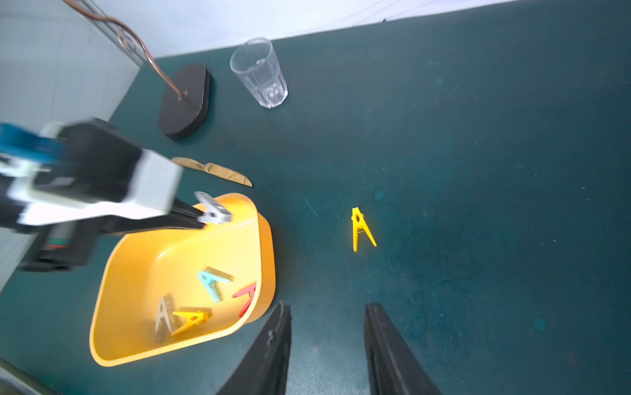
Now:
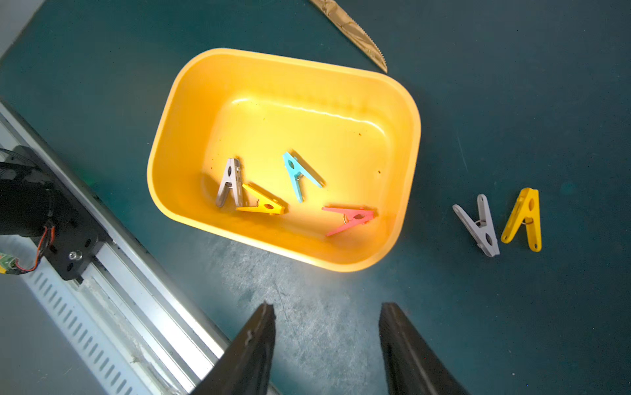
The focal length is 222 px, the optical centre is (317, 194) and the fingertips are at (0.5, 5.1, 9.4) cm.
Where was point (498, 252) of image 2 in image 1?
[356, 260]
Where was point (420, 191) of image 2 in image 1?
[295, 246]
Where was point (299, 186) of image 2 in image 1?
[216, 290]
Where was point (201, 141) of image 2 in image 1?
[138, 298]
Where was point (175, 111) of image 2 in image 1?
[109, 285]
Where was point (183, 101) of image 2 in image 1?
[117, 275]
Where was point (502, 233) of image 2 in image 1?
[352, 245]
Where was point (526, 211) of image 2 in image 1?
[356, 223]
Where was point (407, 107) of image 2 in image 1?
[248, 204]
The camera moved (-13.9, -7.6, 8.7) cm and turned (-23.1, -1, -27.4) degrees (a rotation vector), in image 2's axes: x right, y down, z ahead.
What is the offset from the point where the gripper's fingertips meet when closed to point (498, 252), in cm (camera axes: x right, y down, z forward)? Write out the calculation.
In image 1: (356, 260)
Lens distortion: small
Without the rotation = (356, 260) rotated by (23.1, 1, 27.4) degrees = (345, 183)
Shift in x = 345 - 498 = -153 px
Pixels from centre = 345 - 317 = 28 px
Depth = (focal length * move right - pixels from centre * move ahead) / shift = (222 * (-13.9) - 28 * 8.7) / (-153) = (-3085.8 - 243.6) / (-153) = -3329.4 / (-153) = 21.8 cm
Right of the camera ≈ 17.8 cm
Down from the camera ≈ 5.4 cm
Offset = (right, down, depth) - fingertips = (17.8, 5.4, 21.8) - (0.5, 5.1, 9.4) = (17.3, 0.3, 12.4) cm
Would closing now pinch that exact spot? no
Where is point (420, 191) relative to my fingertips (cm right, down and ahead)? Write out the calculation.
In image 1: (295, 246)
Lens distortion: small
Without the rotation = (295, 246) rotated by (23.1, 1, 27.4) degrees = (299, 143)
Shift in x = 299 - 420 = -121 px
Pixels from centre = 299 - 317 = -18 px
Depth = (focal length * move right - pixels from centre * move ahead) / shift = (222 * (-13.9) - (-18) * 8.7) / (-121) = (-3085.8 - (-156.6)) / (-121) = -2929.2 / (-121) = 24.2 cm
Right of the camera = (x - centre x) * depth / focal length = (420 - 317) * 24.2 / 222 = 11.2 cm
Down from the camera = (y - centre y) * depth / focal length = (191 - 194) * 24.2 / 222 = -0.3 cm
Offset = (right, down, depth) - fingertips = (11.2, -0.3, 24.2) - (0.5, 5.1, 9.4) = (10.7, -5.4, 14.8) cm
Would closing now pinch that exact spot? no
